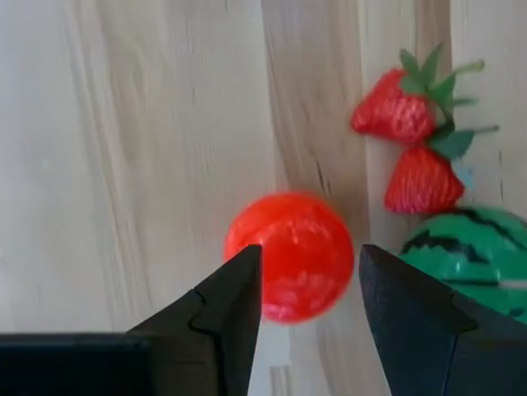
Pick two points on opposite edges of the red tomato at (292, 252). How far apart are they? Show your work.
Real size: about 5.3 cm
Edge pixels: (258, 201), (329, 307)
Size in the image = sqrt((329 - 258)^2 + (307 - 201)^2) = 128 px
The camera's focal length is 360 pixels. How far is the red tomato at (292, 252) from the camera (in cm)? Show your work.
Distance = focal length * real size / size in the image = 360 * 5.3 / 128 = 14.9 cm
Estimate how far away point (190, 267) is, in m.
0.174
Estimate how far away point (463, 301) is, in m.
0.070
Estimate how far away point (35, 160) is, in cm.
16.4
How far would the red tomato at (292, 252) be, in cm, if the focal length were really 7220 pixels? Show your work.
Distance = focal length * real size / size in the image = 7220 * 5.3 / 128 = 299.0 cm
